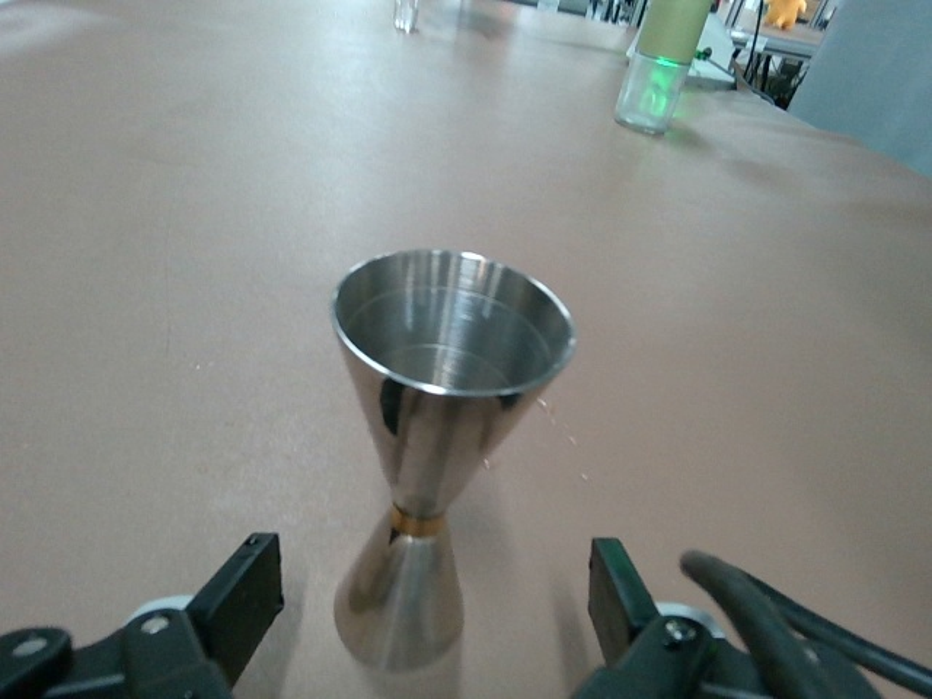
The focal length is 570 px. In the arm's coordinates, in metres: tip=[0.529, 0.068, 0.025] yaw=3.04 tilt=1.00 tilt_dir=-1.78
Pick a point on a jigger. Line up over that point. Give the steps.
Jigger: at (455, 341)
Spot straight below the gripper: (435, 569)
Gap right in the image ≈ -0.004 m
Gap up in the image ≈ 0.018 m
Image right, in the arm's axes = (cos(yaw), sin(yaw)) = (cos(3.04), sin(3.04)) = (-0.995, 0.101)
Image up, in the arm's axes = (-sin(yaw), cos(yaw)) = (-0.101, -0.995)
Move = gap right · image right + gap up · image up = -0.004 · (-0.995, 0.101) + 0.018 · (-0.101, -0.995) = (0.002, -0.018) m
Target = tip + move = (0.529, 0.068) + (0.002, -0.018) = (0.531, 0.050) m
Length of the move = √(0.002² + (-0.018)²) = 0.018 m
Already lined up (within 0.02 m)? 0.018 < 0.02, so yes
